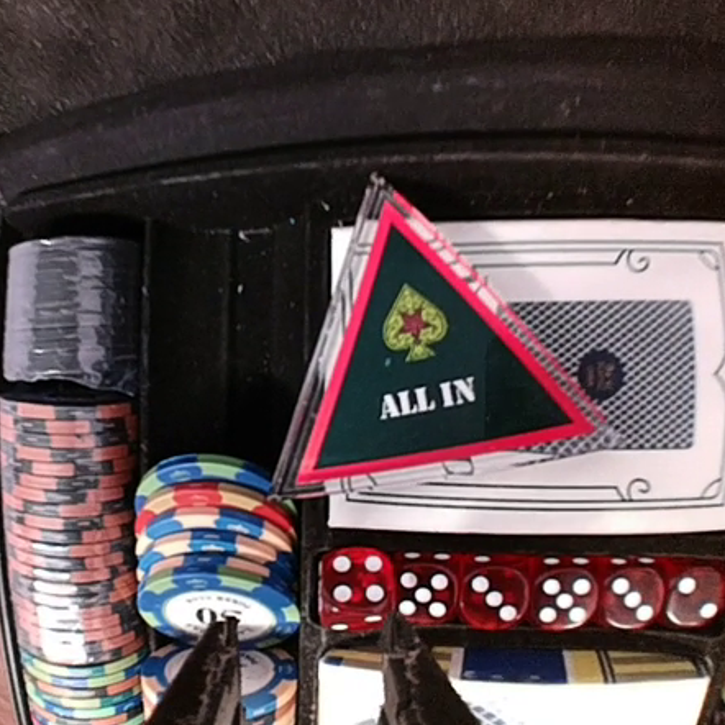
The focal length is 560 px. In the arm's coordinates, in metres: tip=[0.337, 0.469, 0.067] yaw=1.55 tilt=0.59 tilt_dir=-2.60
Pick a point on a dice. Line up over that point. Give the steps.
Dice: pixel (355, 589)
Going straight down, the gripper lands at: (346, 599)
Offset right in the image ≈ 0.002 m
Offset up in the image ≈ 0.002 m
Image right, in the arm's axes = (cos(yaw), sin(yaw)) = (cos(1.55), sin(1.55)) = (0.021, 1.000)
Image up, in the arm's axes = (-sin(yaw), cos(yaw)) = (-1.000, 0.021)
Move = offset right × image right + offset up × image up = 0.002 × (0.021, 1.000) + 0.002 × (-1.000, 0.021) = (-0.002, 0.002) m
New position = tip + move = (0.337, 0.469) + (-0.002, 0.002) = (0.335, 0.471) m
Length of the move = √((-0.002)² + 0.002²) = 0.003 m
Lined up to begin with (within 0.02 m)? 0.003 < 0.02, so yes
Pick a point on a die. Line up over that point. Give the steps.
Die: pixel (632, 584)
Going straight down, the gripper lands at: (346, 599)
Offset right in the image ≈ 0.064 m
Offset up in the image ≈ 0.002 m
Image right, in the arm's axes = (cos(yaw), sin(yaw)) = (cos(1.55), sin(1.55)) = (0.021, 1.000)
Image up, in the arm's axes = (-sin(yaw), cos(yaw)) = (-1.000, 0.021)
Move = offset right × image right + offset up × image up = 0.064 × (0.021, 1.000) + 0.002 × (-1.000, 0.021) = (-0.001, 0.064) m
New position = tip + move = (0.337, 0.469) + (-0.001, 0.064) = (0.336, 0.533) m
Length of the move = √((-0.001)² + 0.064²) = 0.064 m
Lined up to begin with (within 0.02 m)? 0.064 ≥ 0.02, so no
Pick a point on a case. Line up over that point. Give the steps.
Case: pixel (205, 109)
Going straight down, the gripper lands at: (346, 599)
Offset right in the image ≈ -0.022 m
Offset up in the image ≈ 0.107 m
Image right, in the arm's axes = (cos(yaw), sin(yaw)) = (cos(1.55), sin(1.55)) = (0.021, 1.000)
Image up, in the arm's axes = (-sin(yaw), cos(yaw)) = (-1.000, 0.021)
Move = offset right × image right + offset up × image up = -0.022 × (0.021, 1.000) + 0.107 × (-1.000, 0.021) = (-0.107, -0.020) m
New position = tip + move = (0.337, 0.469) + (-0.107, -0.020) = (0.230, 0.449) m
Length of the move = √((-0.107)² + (-0.020)²) = 0.109 m
Lined up to begin with (within 0.02 m)? 0.109 ≥ 0.02, so no
